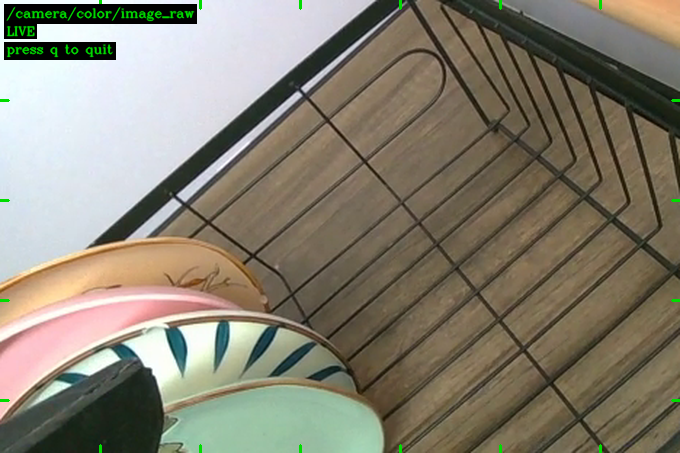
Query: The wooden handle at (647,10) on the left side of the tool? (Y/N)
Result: N
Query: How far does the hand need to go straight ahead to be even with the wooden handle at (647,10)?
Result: 15.5 centimetres
